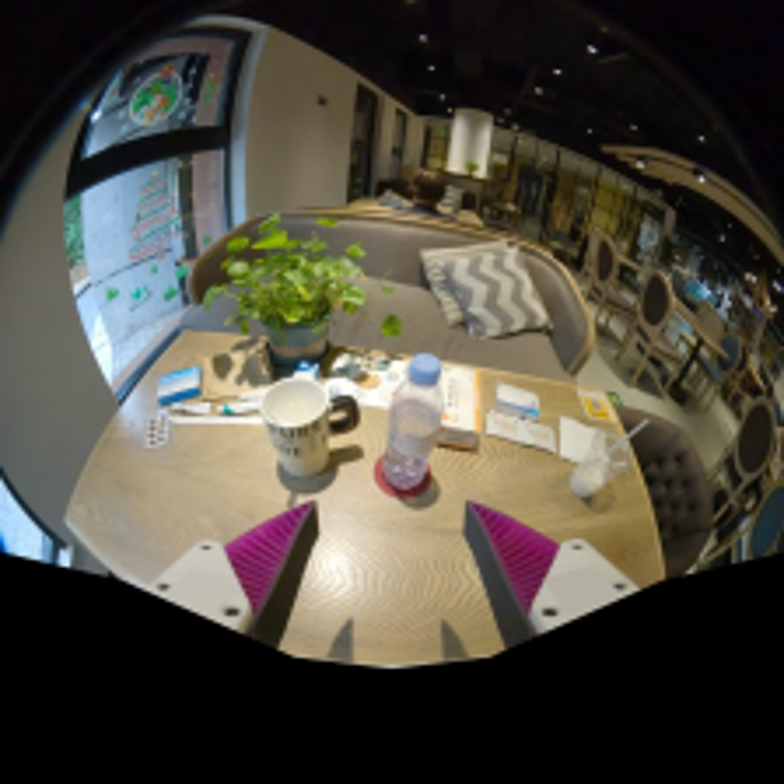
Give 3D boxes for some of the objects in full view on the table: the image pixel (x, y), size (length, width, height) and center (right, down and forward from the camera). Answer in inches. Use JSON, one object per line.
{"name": "white mug", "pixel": [295, 414], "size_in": [5.0, 3.5, 5.1], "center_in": [-4.5, 2.2, 16.8]}

